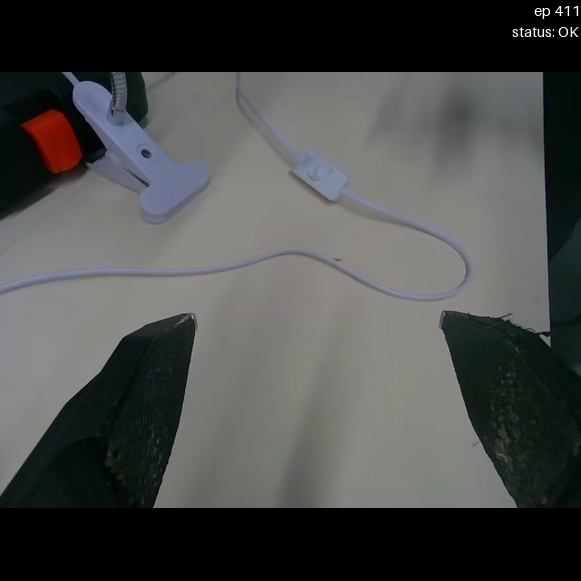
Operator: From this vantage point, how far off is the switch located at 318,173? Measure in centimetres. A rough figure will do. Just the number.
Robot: 31
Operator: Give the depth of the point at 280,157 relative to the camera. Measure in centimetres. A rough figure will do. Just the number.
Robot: 34
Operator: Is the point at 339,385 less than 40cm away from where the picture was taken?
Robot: Yes
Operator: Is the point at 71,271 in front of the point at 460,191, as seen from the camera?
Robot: Yes
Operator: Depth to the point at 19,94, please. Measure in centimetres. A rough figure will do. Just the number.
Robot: 25
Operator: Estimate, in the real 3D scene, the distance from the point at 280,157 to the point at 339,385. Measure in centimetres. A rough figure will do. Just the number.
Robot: 23
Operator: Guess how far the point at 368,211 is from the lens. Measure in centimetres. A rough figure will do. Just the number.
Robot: 31
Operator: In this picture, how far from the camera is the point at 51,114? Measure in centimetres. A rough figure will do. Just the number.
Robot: 26
